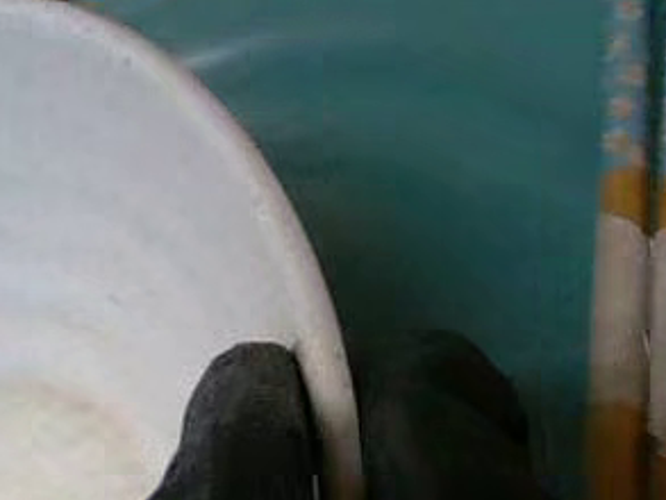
Between the spot at (271,271) and the plate at (476,89), the greater distance from the camera belongs to the plate at (476,89).
The range from the camera to the spot at (144,451) is 5 inches.
The distance from the camera to the spot at (423,380) is 3 inches.
Of the pair the spot at (192,267) and the spot at (221,169), the one farther out is the spot at (192,267).
A string stretched from the plate at (476,89) to the spot at (423,380) would measure 4 inches.
The camera's distance to the spot at (660,253) comes out to 5 inches.
Relative to the camera, the spot at (605,421) sits at a depth of 5 inches.
